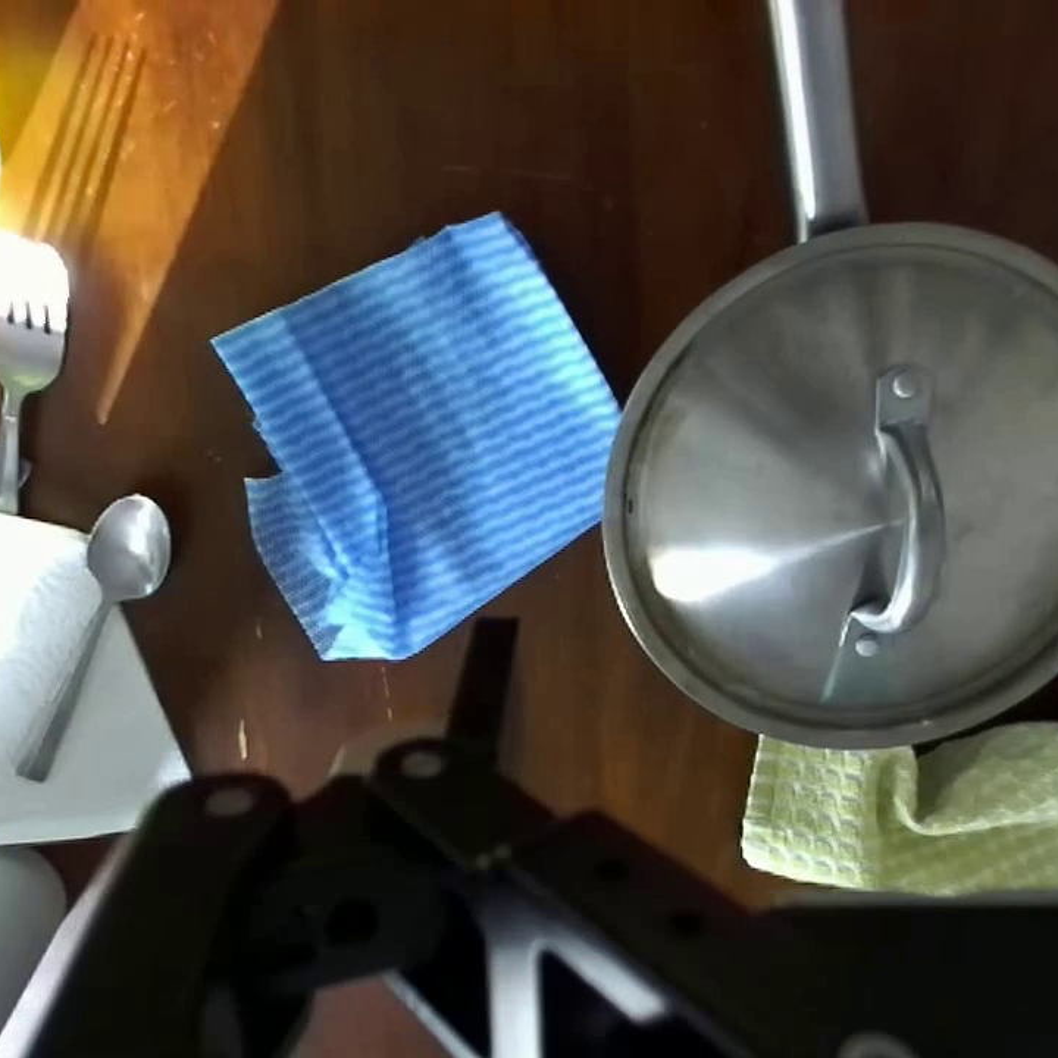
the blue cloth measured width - 16.0cm
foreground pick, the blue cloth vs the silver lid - The silver lid
